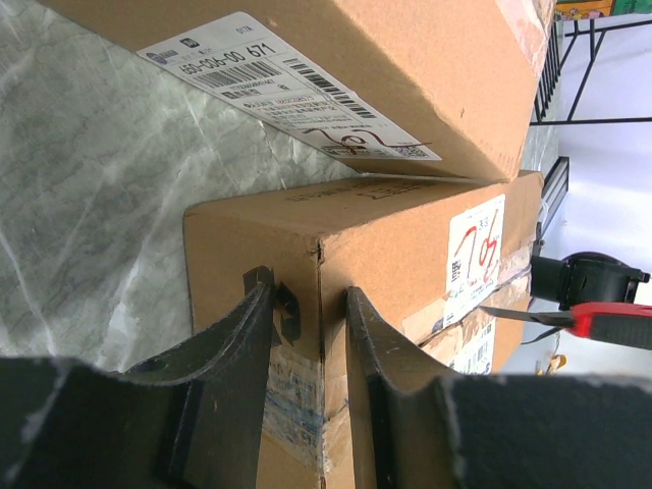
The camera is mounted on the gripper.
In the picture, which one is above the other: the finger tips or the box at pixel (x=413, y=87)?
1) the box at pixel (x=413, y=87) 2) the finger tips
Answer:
1
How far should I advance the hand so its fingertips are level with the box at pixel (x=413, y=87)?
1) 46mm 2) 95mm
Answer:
1
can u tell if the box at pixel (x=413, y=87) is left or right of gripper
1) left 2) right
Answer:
2
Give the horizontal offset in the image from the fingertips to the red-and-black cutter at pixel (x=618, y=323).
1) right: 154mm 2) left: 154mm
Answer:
1
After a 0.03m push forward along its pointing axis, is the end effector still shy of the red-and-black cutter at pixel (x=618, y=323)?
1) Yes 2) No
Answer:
2
